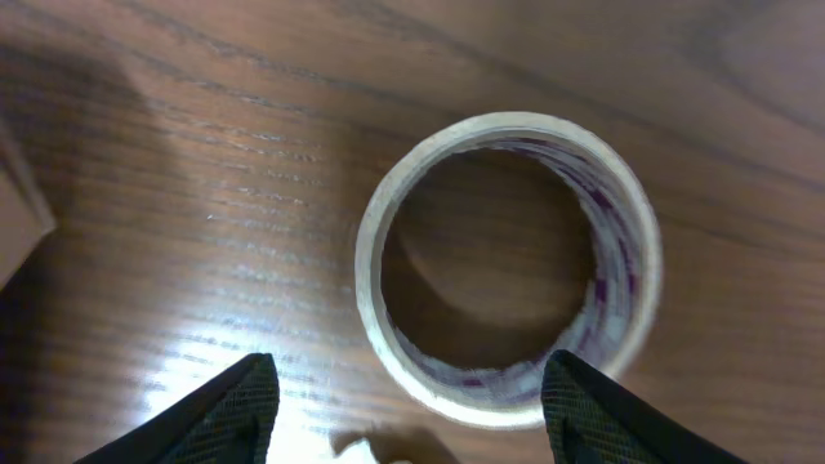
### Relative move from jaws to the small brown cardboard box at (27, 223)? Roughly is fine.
left 11cm, up 2cm and forward 4cm

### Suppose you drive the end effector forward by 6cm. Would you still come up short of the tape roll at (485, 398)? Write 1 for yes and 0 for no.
0

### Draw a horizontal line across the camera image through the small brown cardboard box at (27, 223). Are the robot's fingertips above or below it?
below

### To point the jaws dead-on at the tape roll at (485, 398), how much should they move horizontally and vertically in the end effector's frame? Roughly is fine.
right 2cm and down 3cm

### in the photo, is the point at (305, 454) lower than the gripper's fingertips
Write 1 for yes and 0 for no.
1

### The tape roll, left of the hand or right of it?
right

